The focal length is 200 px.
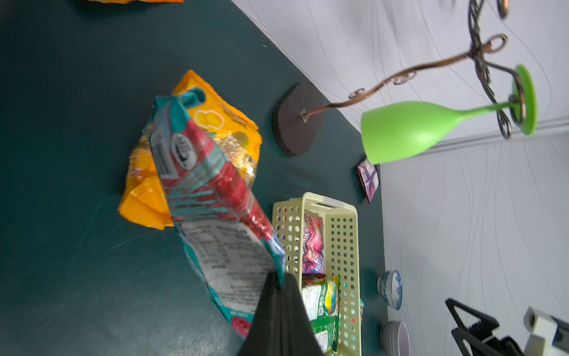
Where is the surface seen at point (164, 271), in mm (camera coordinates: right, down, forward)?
(-143, 114, 244)

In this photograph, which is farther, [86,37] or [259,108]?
[259,108]

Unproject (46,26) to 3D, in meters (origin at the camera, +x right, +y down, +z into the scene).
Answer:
(-0.234, -0.137, 0.198)

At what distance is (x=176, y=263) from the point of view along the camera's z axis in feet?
0.834

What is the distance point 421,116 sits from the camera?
0.261 meters

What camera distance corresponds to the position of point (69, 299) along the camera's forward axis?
186mm

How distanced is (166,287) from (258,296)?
21.0 cm

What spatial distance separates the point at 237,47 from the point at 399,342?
3.004ft

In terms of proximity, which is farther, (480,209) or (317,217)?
(480,209)

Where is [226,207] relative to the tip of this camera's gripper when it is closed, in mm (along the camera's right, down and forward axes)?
(-22, -37, -14)

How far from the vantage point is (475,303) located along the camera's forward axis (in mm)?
631

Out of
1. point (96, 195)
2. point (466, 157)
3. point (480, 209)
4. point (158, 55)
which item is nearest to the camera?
point (96, 195)

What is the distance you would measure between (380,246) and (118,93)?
853 millimetres

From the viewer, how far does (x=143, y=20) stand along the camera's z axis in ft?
0.860

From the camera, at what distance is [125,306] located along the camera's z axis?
214mm

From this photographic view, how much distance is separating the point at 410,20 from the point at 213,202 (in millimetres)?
524

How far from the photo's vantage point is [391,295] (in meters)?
0.641

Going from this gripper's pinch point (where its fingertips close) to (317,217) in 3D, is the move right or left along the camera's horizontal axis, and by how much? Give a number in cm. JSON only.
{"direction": "right", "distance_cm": 8.2}

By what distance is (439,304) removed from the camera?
0.684 metres

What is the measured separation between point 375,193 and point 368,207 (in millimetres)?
99

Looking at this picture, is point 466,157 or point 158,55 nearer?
point 158,55

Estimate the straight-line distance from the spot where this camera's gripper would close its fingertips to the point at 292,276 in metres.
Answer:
0.009

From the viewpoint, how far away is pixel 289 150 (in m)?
0.416

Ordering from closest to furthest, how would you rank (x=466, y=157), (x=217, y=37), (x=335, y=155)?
(x=217, y=37), (x=335, y=155), (x=466, y=157)

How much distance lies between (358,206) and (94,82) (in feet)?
2.217

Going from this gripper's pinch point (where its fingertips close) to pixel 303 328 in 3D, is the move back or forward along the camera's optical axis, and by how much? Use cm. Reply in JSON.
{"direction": "back", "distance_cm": 3.3}

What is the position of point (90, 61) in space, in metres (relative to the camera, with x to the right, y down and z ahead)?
(-0.210, -0.114, 0.218)
